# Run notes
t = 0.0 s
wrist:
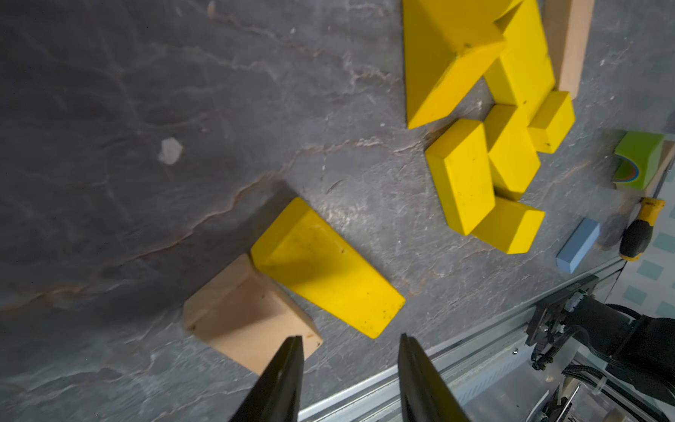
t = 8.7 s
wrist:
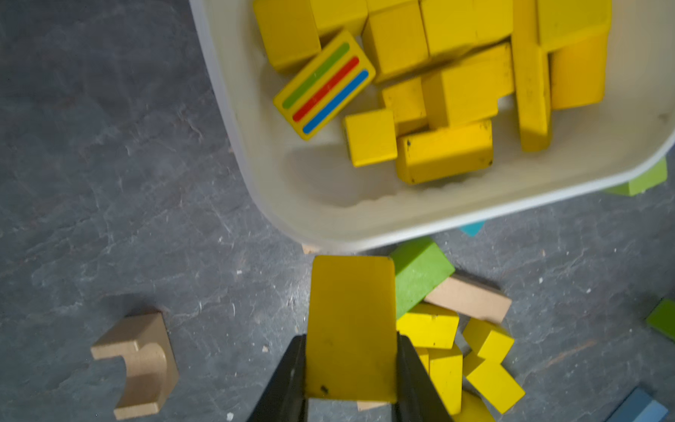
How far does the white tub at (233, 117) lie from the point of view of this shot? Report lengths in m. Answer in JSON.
{"estimate_m": 0.117}
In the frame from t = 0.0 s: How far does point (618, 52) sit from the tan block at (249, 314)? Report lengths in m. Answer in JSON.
{"estimate_m": 0.317}
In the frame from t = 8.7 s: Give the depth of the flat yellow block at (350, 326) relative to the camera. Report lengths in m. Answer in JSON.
{"estimate_m": 0.087}
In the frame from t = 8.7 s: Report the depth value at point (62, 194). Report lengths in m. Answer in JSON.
{"estimate_m": 0.179}
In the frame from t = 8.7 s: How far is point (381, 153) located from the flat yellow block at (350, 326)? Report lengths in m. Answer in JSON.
{"estimate_m": 0.100}
